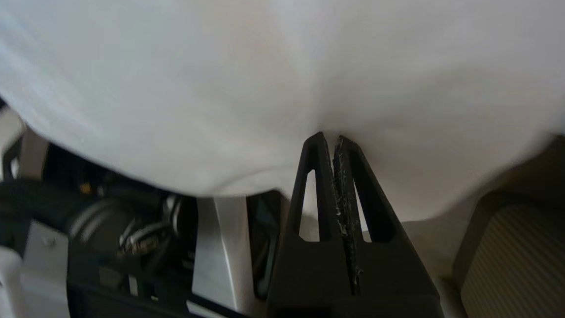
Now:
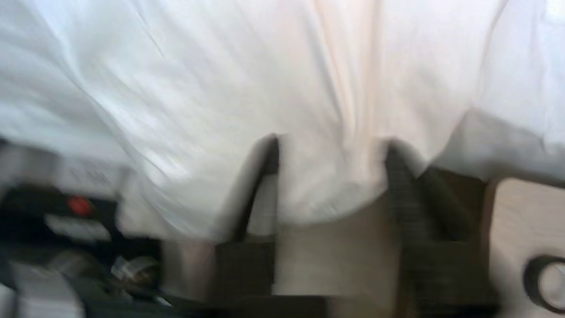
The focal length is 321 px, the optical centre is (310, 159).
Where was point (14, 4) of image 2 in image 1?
out of view
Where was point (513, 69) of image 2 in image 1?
out of view
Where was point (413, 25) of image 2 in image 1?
out of view
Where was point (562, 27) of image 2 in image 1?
out of view
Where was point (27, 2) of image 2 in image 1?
out of view
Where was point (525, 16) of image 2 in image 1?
out of view
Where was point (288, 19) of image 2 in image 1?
out of view
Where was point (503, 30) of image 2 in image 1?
out of view
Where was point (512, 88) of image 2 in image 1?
out of view
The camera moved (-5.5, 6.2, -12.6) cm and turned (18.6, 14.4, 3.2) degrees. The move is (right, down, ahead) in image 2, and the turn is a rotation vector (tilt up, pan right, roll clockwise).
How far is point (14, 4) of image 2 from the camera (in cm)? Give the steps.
Same point in image 1: out of view, so can't triangulate
Estimated depth ~ 27.6 cm
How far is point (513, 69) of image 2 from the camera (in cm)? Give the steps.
Same point in image 1: out of view, so can't triangulate
Estimated depth ~ 29.5 cm
